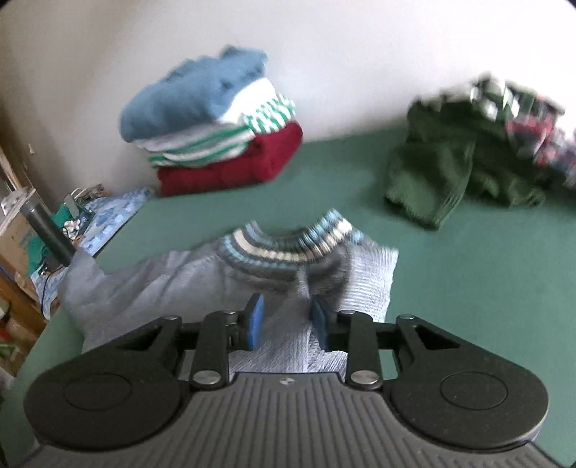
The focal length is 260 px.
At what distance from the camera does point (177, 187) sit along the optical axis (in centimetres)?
45.9

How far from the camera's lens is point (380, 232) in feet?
0.783

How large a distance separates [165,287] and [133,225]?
0.877 ft

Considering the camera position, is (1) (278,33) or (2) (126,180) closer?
(1) (278,33)

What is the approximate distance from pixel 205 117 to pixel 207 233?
0.153m

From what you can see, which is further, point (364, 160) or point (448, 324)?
point (364, 160)

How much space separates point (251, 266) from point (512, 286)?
0.224m

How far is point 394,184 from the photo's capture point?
264mm

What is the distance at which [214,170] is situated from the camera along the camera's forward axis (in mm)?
403

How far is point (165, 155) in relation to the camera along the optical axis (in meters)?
0.428

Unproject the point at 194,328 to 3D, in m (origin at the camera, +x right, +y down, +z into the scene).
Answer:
(-0.033, 0.033, 0.086)

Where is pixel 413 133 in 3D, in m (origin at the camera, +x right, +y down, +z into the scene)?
(0.154, -0.124, 0.287)

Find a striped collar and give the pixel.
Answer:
[288,248]

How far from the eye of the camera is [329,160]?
38.2 centimetres

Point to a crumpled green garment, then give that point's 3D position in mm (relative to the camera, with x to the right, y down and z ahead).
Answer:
(464,169), at (183, -66, 228)

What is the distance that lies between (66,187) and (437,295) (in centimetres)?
161.4

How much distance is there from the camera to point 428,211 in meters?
0.227

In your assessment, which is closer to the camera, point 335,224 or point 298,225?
point 335,224

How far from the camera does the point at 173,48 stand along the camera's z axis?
40.7 cm
